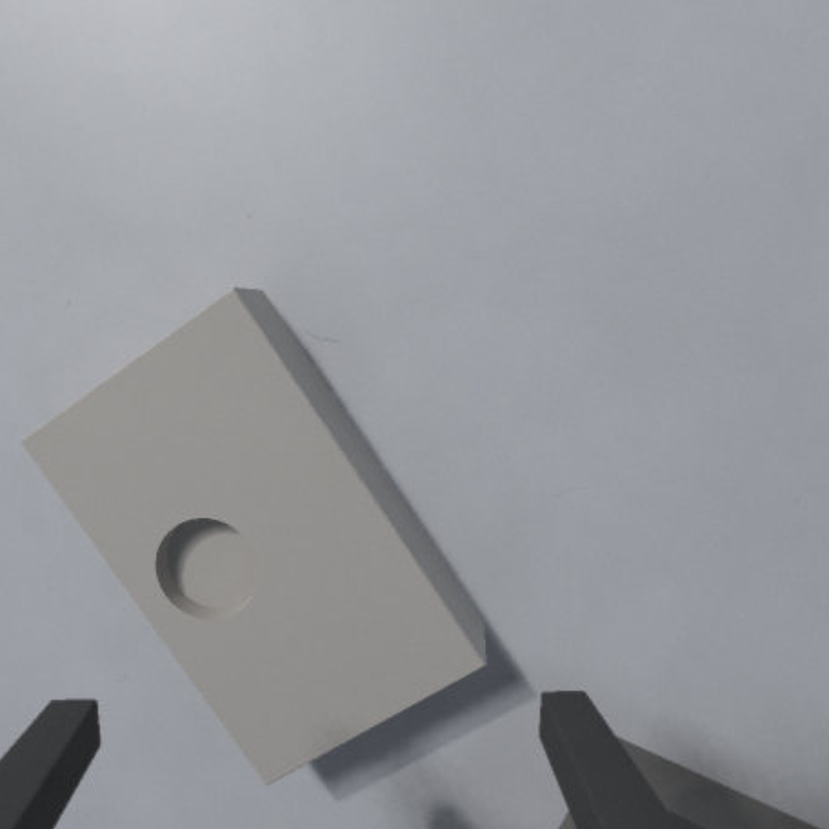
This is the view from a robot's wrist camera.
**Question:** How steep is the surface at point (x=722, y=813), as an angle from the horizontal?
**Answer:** 90°.

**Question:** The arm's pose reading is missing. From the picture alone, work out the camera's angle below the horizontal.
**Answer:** 81°.

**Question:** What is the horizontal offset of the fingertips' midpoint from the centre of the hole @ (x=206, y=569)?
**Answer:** 4 cm.

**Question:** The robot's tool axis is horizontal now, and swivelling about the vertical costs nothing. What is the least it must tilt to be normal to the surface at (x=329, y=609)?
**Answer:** 90°.

